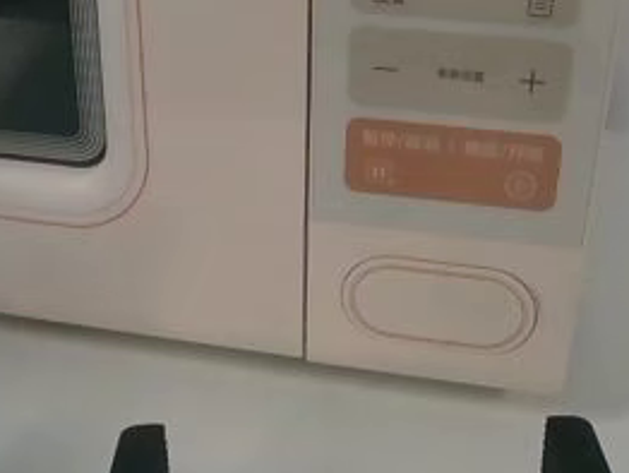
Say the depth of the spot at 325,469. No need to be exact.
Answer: In this image, the depth of the spot at 325,469 is roughly 28 cm.
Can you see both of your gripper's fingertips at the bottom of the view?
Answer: Yes, two dark fingertips are visible along the bottom edge.
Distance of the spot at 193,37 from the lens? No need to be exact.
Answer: In this image, the depth of the spot at 193,37 is roughly 25 cm.
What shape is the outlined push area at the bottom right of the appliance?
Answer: It is an elongated oval with rounded ends.
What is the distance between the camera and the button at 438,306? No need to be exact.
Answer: The button at 438,306 lies at roughly 28 cm from the camera.
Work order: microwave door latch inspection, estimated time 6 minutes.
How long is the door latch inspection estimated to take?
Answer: It is estimated to take 6 minutes.
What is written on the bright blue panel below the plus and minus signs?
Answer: That panel is orange, not blue.
